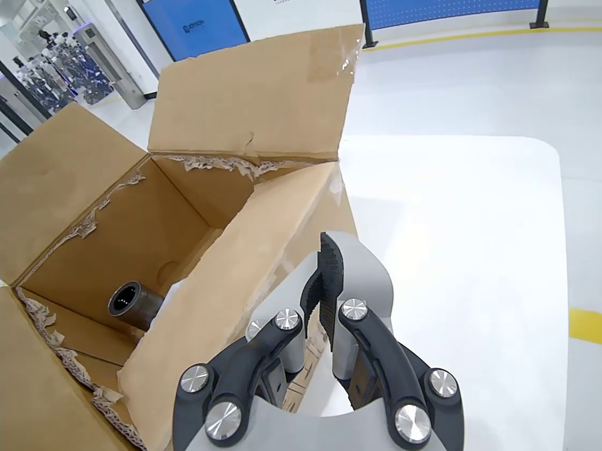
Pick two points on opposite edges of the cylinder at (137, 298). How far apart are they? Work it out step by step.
True span ≈ 4.7 cm
Edges: (125, 321), (144, 286)
Apparent span = √((144 - 125)² + (321 - 286)²) = 40 px
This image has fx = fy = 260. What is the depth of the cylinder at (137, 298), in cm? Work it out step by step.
Distance = focal length × true span / apparent span = 260 × 4.7 / 40 = 30.6 cm
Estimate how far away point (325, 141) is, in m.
0.222
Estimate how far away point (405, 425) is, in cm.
5.7
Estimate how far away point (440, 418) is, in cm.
6.4
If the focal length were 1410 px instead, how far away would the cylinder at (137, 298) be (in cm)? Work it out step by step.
Distance = focal length × true span / apparent span = 1410 × 4.7 / 40 = 165.7 cm
